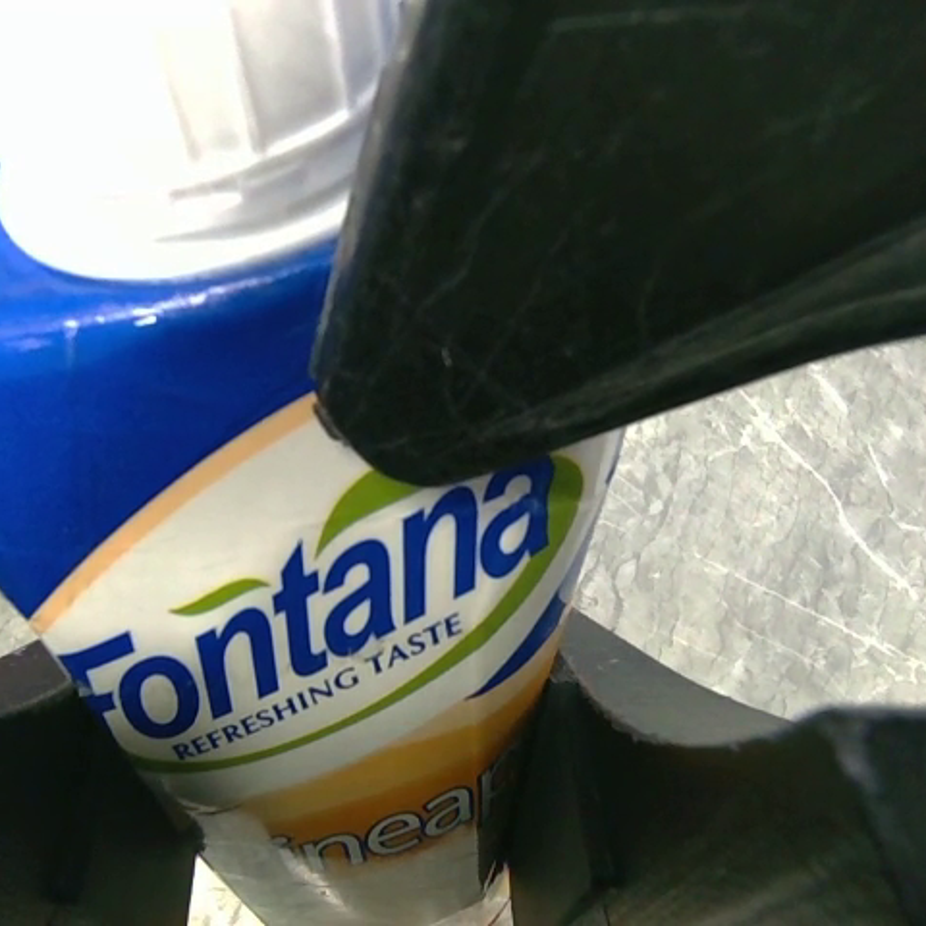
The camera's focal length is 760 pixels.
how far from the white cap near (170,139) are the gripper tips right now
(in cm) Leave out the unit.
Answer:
10.9
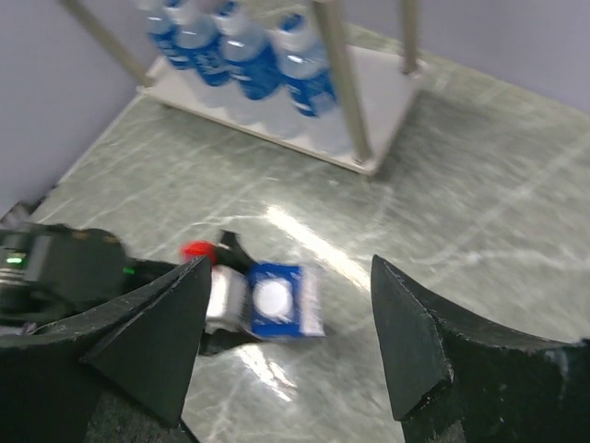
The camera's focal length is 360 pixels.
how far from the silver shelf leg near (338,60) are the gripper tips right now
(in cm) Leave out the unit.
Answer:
25.3
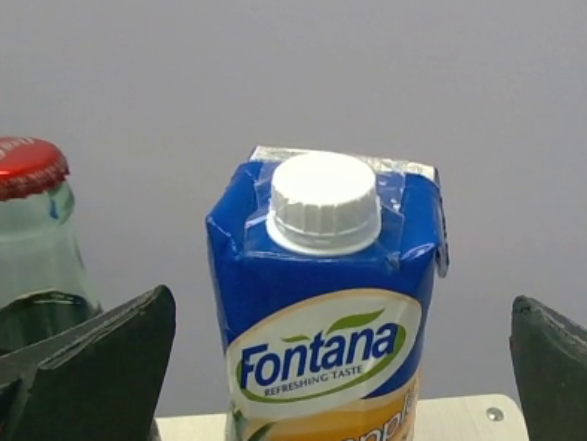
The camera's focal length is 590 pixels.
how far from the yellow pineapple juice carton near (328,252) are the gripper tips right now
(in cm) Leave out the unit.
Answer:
1.5
